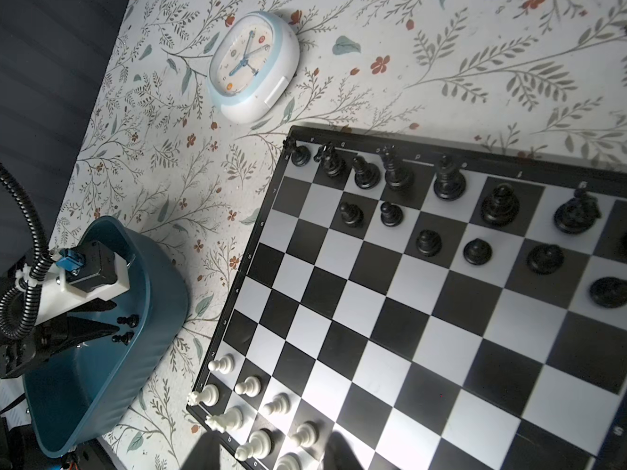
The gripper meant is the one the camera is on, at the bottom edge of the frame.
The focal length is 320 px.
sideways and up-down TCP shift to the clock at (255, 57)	left 1.4 cm; up 12.3 cm
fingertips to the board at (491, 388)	16.8 cm
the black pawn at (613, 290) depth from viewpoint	16.2 cm
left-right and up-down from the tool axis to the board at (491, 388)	right 13.5 cm; down 6.1 cm
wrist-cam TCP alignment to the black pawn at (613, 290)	right 17.6 cm; up 0.5 cm
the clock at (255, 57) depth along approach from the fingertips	32.6 cm
